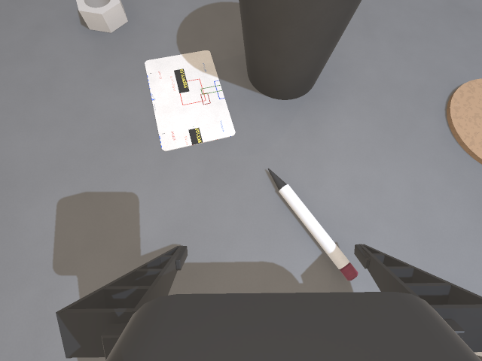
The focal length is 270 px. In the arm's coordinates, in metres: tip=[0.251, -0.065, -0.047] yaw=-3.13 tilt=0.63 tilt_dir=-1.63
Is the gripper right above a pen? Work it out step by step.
Pen: at (315, 229)
Where the gripper would land if it went straight down: (268, 252)
Error right in the picture ≈ 0.030 m
Error up in the picture ≈ 0.014 m
Picture right, in the arm's axes = (cos(yaw), sin(yaw)) = (cos(-3.13), sin(-3.13)) = (-1.000, -0.012)
Picture up, in the arm's axes = (-sin(yaw), cos(yaw)) = (0.012, -1.000)
Move = error right * picture right + error up * picture up = 0.030 * (-1.000, -0.012) + 0.014 * (0.012, -1.000) = (-0.030, -0.014) m
Target = tip + move = (0.251, -0.065) + (-0.030, -0.014) = (0.221, -0.079) m
Length of the move = sqrt((-0.030)^2 + (-0.014)^2) = 0.033 m
Lined up (within 0.02 m)? 0.033 >= 0.02, so no
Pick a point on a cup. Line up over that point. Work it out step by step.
Cup: at (291, 42)
Where the gripper would land if it went straight down: (268, 252)
Error right in the picture ≈ 0.010 m
Error up in the picture ≈ 0.112 m
Picture right, in the arm's axes = (cos(yaw), sin(yaw)) = (cos(-3.13), sin(-3.13)) = (-1.000, -0.012)
Picture up, in the arm's axes = (-sin(yaw), cos(yaw)) = (0.012, -1.000)
Move = error right * picture right + error up * picture up = 0.010 * (-1.000, -0.012) + 0.112 * (0.012, -1.000) = (-0.009, -0.112) m
Target = tip + move = (0.251, -0.065) + (-0.009, -0.112) = (0.242, -0.177) m
Length of the move = sqrt((-0.009)^2 + (-0.112)^2) = 0.112 m
Already lined up (within 0.02 m)? 0.112 >= 0.02, so no
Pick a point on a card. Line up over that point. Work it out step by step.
Card: at (187, 100)
Where the gripper would land if it went straight down: (268, 252)
Error right in the picture ≈ -0.060 m
Error up in the picture ≈ 0.114 m
Picture right, in the arm's axes = (cos(yaw), sin(yaw)) = (cos(-3.13), sin(-3.13)) = (-1.000, -0.012)
Picture up, in the arm's axes = (-sin(yaw), cos(yaw)) = (0.012, -1.000)
Move = error right * picture right + error up * picture up = -0.060 * (-1.000, -0.012) + 0.114 * (0.012, -1.000) = (0.061, -0.113) m
Target = tip + move = (0.251, -0.065) + (0.061, -0.113) = (0.312, -0.178) m
Length of the move = sqrt(0.061^2 + (-0.113)^2) = 0.128 m
Already lined up (within 0.02 m)? 0.128 >= 0.02, so no
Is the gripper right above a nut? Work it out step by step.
Nut: at (103, 15)
Where the gripper would land if it went straight down: (268, 252)
Error right in the picture ≈ -0.129 m
Error up in the picture ≈ 0.183 m
Picture right, in the arm's axes = (cos(yaw), sin(yaw)) = (cos(-3.13), sin(-3.13)) = (-1.000, -0.012)
Picture up, in the arm's axes = (-sin(yaw), cos(yaw)) = (0.012, -1.000)
Move = error right * picture right + error up * picture up = -0.129 * (-1.000, -0.012) + 0.183 * (0.012, -1.000) = (0.131, -0.181) m
Target = tip + move = (0.251, -0.065) + (0.131, -0.181) = (0.382, -0.246) m
Length of the move = sqrt(0.131^2 + (-0.181)^2) = 0.223 m
Lined up (within 0.02 m)? 0.223 >= 0.02, so no
